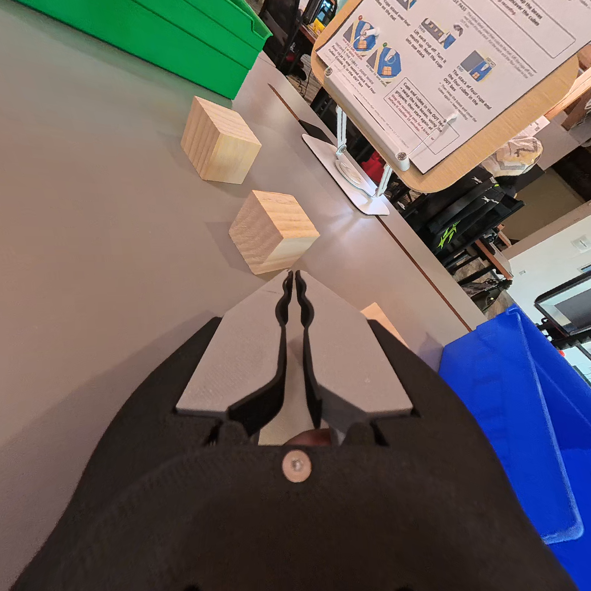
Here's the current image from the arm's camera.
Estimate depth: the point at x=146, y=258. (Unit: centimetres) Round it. 17
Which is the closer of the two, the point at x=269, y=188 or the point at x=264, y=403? point at x=264, y=403
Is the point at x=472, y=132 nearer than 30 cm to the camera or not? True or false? False.
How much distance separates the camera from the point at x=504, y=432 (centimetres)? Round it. 17
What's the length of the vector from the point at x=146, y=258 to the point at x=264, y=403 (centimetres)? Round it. 15
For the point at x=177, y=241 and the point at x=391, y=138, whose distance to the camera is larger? point at x=391, y=138
